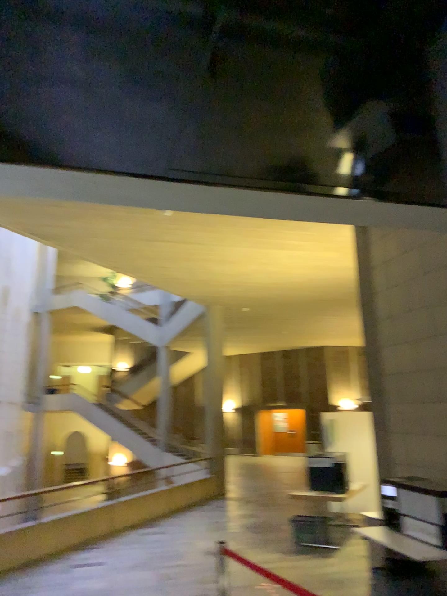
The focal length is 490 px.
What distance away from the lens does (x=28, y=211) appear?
2.47 m

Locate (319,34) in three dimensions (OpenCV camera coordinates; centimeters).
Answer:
(27, -72, 138)

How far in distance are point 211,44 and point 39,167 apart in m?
1.01

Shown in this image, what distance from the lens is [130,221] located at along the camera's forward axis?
258 cm

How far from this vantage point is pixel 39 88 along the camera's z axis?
1560mm

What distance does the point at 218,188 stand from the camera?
2.33 meters

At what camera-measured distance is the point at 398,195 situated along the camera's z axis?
2.46 metres

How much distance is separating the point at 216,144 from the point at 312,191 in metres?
0.62

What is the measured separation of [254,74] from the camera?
154 centimetres

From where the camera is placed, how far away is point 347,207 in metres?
2.52

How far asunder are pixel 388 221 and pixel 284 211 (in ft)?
1.80

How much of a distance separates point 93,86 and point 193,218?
3.62ft

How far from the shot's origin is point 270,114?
1.73 m

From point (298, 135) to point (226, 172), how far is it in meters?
0.45

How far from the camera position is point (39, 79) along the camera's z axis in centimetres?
151

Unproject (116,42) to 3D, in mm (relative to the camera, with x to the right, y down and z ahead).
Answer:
(-298, -700, 1387)

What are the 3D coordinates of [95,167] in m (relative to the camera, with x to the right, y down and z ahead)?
(-0.54, -0.52, 2.08)
